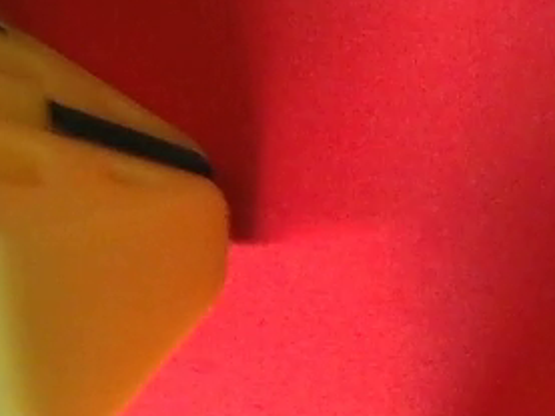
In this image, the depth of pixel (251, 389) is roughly 4.4 in.
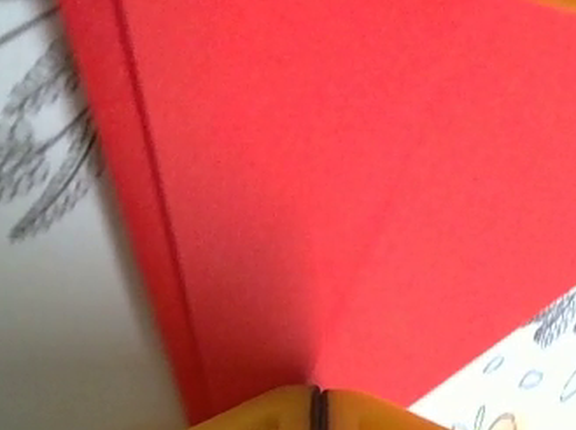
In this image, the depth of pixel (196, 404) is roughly 3.4 in.
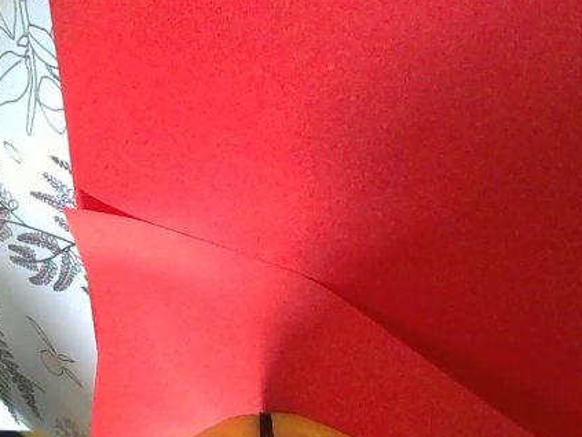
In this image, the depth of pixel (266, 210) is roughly 2.9 in.
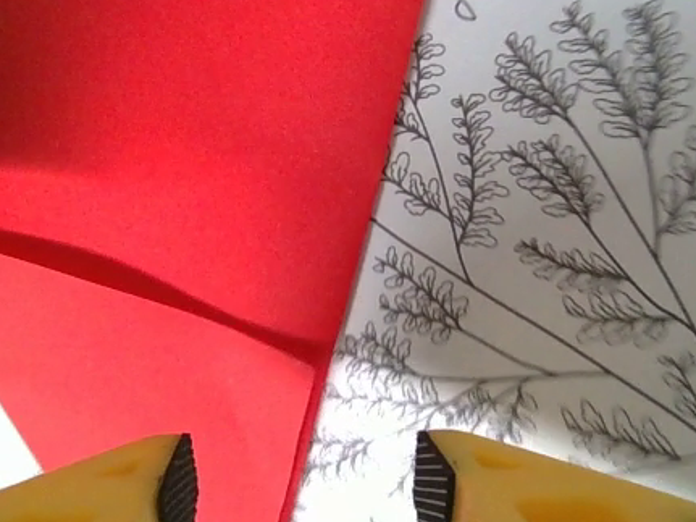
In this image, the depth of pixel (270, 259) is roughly 4.9 in.
